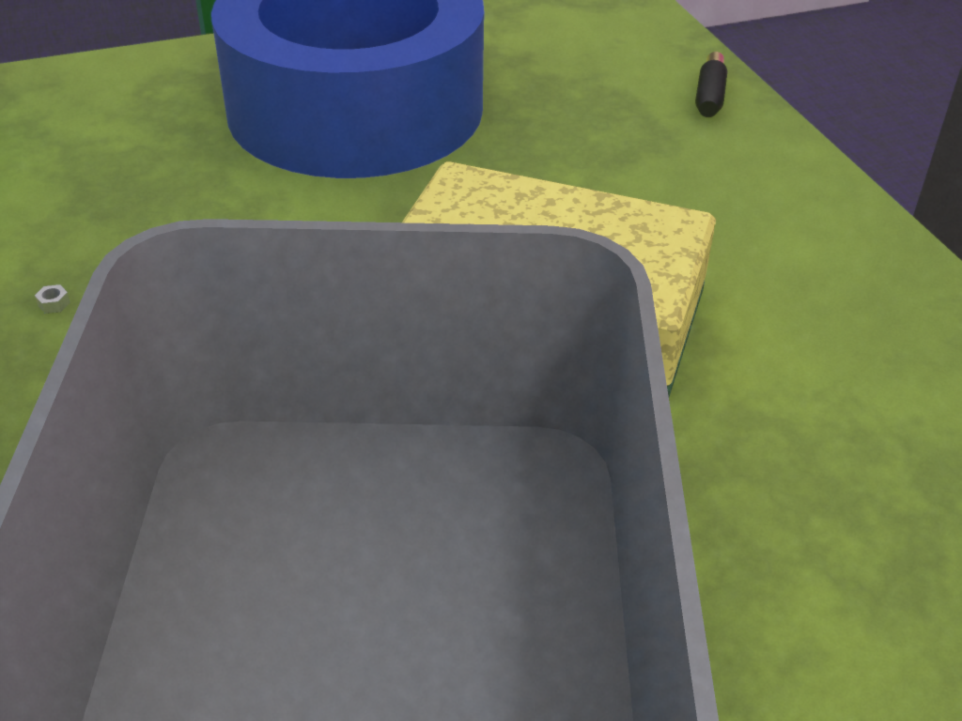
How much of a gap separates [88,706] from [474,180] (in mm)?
218

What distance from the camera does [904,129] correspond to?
6.086 ft

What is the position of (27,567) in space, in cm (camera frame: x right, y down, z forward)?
(-9.8, 4.5, 24.7)

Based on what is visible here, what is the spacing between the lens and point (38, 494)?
9.93 inches

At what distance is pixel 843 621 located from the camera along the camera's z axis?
1.021 ft

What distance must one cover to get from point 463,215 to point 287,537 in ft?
0.430

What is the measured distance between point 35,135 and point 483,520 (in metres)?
0.290

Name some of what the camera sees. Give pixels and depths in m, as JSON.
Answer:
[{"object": "nut", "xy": [52, 299], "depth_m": 0.409}]

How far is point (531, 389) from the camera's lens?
350 mm

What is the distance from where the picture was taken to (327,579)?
316 mm

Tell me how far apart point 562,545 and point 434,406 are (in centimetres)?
6.2

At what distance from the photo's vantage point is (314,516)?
1.091 feet

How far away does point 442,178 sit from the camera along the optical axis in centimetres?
41.1

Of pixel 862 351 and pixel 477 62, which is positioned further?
pixel 477 62

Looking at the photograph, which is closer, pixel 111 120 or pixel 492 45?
pixel 111 120

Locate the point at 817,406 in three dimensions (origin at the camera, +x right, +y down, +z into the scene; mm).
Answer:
(111, 15, 374)

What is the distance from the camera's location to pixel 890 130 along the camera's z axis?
1852 millimetres

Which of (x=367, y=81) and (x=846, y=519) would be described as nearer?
(x=846, y=519)
